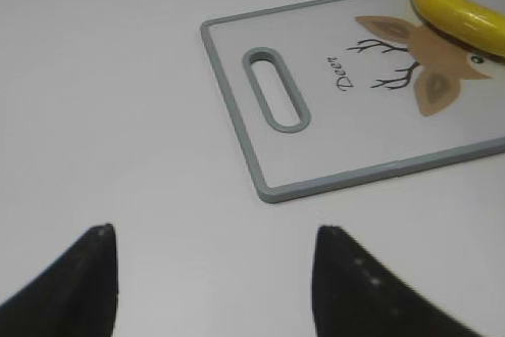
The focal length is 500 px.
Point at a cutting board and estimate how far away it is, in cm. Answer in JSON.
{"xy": [304, 156], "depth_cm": 41.1}
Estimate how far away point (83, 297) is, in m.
0.09
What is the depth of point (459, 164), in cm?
40.8
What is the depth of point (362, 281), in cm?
9.0
